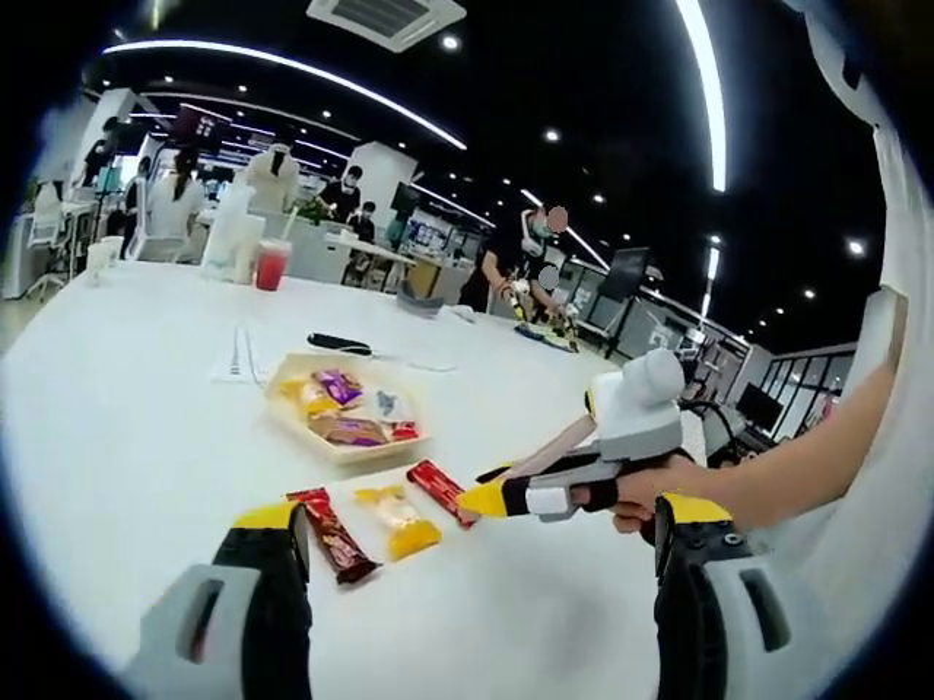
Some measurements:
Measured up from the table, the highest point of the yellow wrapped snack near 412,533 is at 20 millimetres.
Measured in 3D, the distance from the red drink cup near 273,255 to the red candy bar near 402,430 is 589 millimetres.
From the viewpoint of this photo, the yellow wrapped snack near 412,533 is 221 millimetres away.
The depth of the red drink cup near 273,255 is 604 millimetres.
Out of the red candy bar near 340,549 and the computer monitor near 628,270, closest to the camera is the red candy bar.
